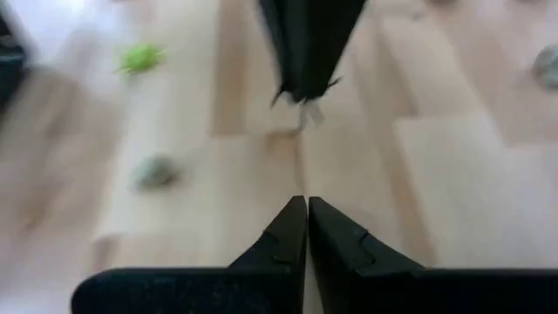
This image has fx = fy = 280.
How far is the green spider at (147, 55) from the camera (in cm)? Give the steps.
Physical size: about 2.6 cm
Edge pixels: (122, 63), (163, 51)
Size in the image = sqrt((163 - 122)^2 + (63 - 51)^2) = 43 px
Distance from the camera = focal length * physical size / size in the image = 280 * 2.6 / 43 = 16.9 cm
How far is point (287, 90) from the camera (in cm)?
11.5
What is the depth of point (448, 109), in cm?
13.7
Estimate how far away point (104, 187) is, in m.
0.130
